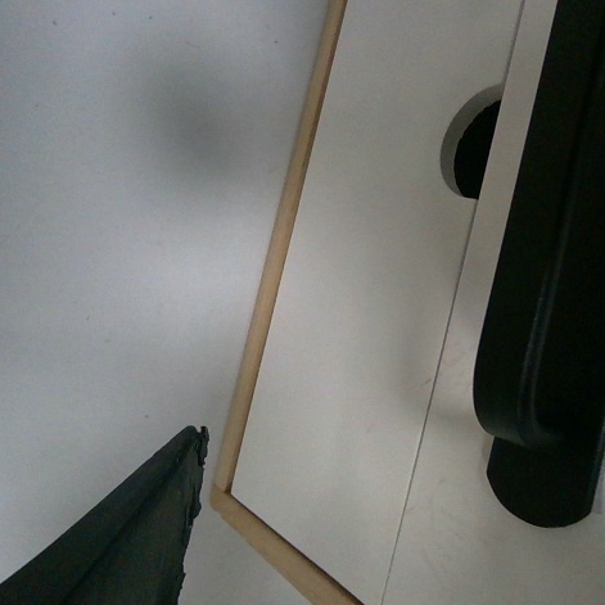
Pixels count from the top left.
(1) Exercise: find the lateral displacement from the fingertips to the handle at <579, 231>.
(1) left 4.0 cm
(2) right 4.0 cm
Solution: (2)
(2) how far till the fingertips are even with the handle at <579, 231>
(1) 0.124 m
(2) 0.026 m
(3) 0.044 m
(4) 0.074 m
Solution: (2)
